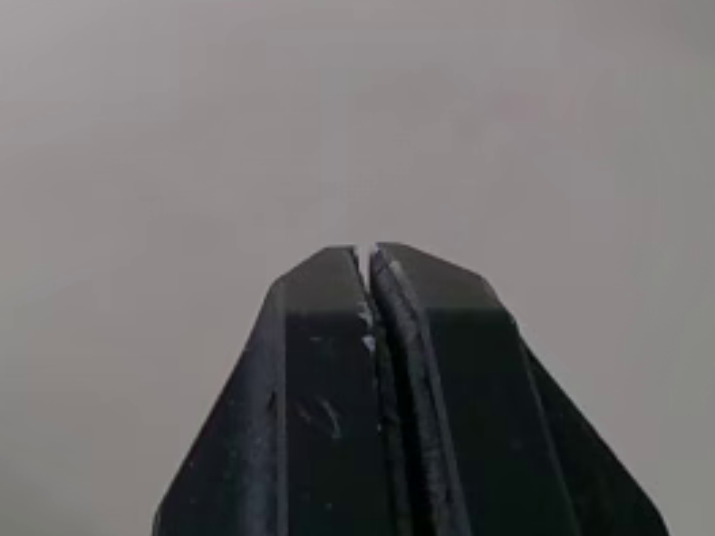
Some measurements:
[request] Quick one: depth of point <536, 488> in centimetres?
[reply] 7 cm
[request] Is point <490, 529> less than 10 cm out from the lens? Reply YES or NO.
[reply] YES
[request] I want to know how far point <607, 474> is from point <458, 387>. Give it in centimetres.
[reply] 1 cm
[request] How far from the camera would you say point <607, 474> is in centimetres?
[reply] 7 cm
[request] camera to point <458, 387> distance pls
Give it in centimetres.
[reply] 7 cm
